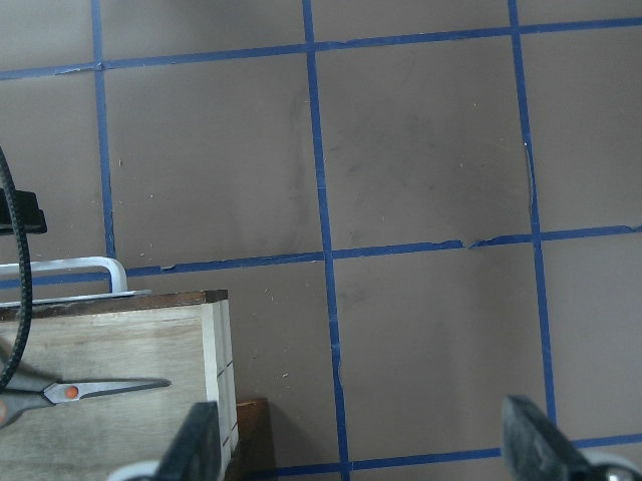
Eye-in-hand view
Are my fingertips within 28 in of the scissors at pixel (30,391)?
Answer:
yep
